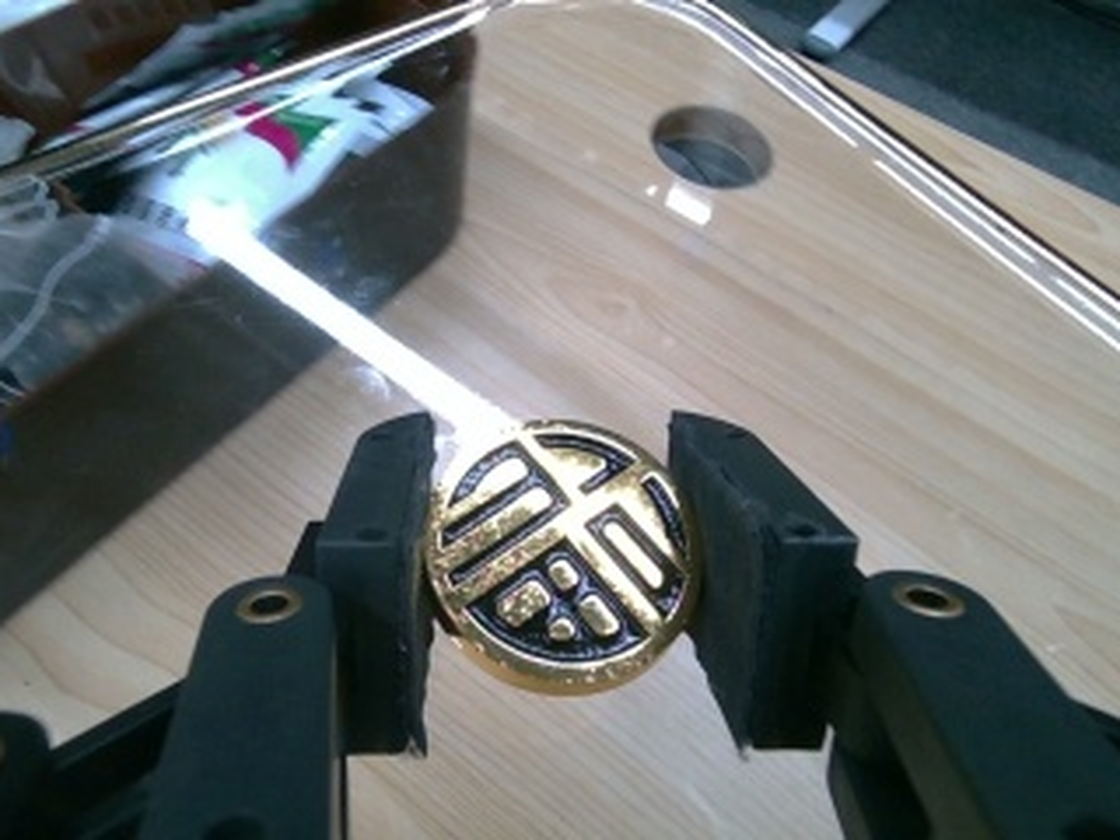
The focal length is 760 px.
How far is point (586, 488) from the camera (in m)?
0.089
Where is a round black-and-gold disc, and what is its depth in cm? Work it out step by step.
Location: (561, 568)
Opposite edges: (446, 617), (677, 501)
Span in the image = √((677 - 446)² + (617 - 501)²) = 258 px
True span ≈ 3.0 cm
Depth = focal length · true span / span in the image = 760 · 3.0 / 258 = 8.8 cm
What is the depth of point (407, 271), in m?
0.253
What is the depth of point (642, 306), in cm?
26.2
